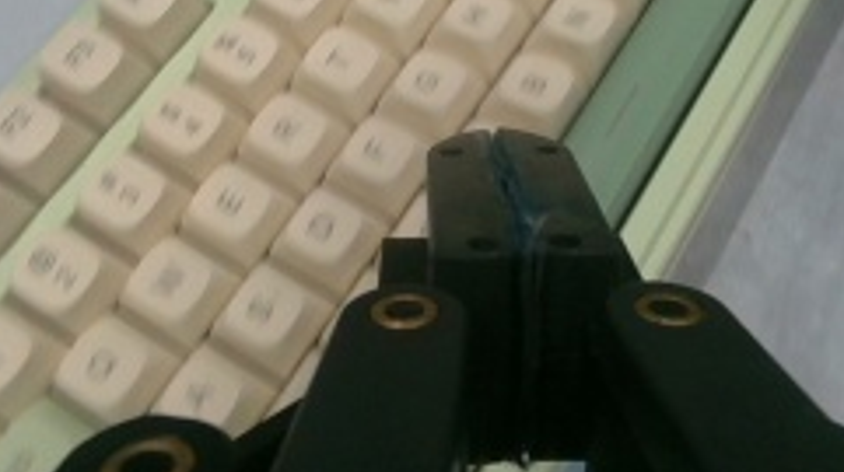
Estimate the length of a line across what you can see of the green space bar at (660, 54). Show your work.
Physical span ≈ 1.7 cm
Opposite edges: (629, 36), (701, 79)
Apparent span = √((701 − 629)² + (79 − 36)²) = 84 px
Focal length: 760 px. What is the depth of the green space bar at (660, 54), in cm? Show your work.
Distance = focal length × physical span / apparent span = 760 × 1.7 / 84 = 15.4 cm
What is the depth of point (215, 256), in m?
0.146
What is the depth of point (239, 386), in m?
0.133
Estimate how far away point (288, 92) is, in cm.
15.8
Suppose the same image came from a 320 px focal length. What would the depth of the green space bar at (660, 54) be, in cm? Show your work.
Distance = focal length × physical span / apparent span = 320 × 1.7 / 84 = 6.5 cm
